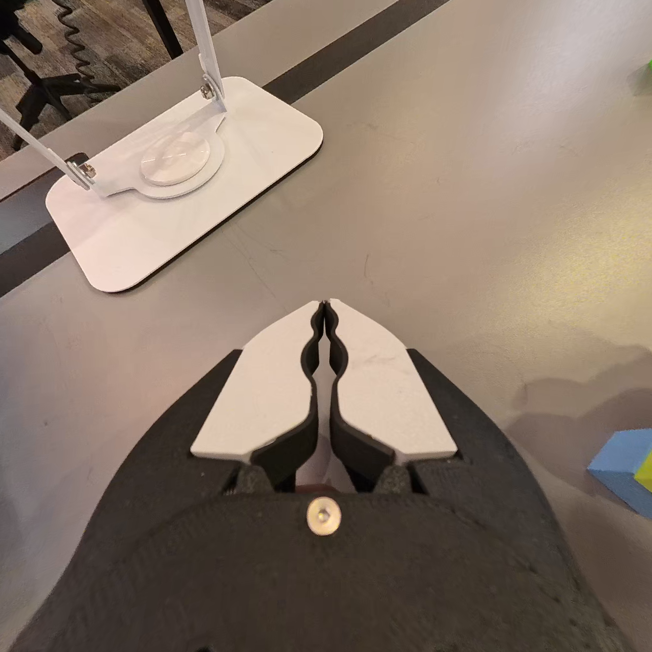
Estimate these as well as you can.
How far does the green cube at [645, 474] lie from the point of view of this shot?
The camera is 102 millimeters from the green cube at [645, 474].
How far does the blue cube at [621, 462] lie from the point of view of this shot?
The camera is 116 millimeters from the blue cube at [621, 462].
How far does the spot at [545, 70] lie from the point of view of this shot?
The camera is 234 millimeters from the spot at [545, 70].
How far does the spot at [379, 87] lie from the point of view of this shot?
The camera is 255 millimeters from the spot at [379, 87].
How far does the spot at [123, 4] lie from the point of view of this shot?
The camera is 2201 millimeters from the spot at [123, 4].
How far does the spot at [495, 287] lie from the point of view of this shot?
The camera is 169 millimeters from the spot at [495, 287].
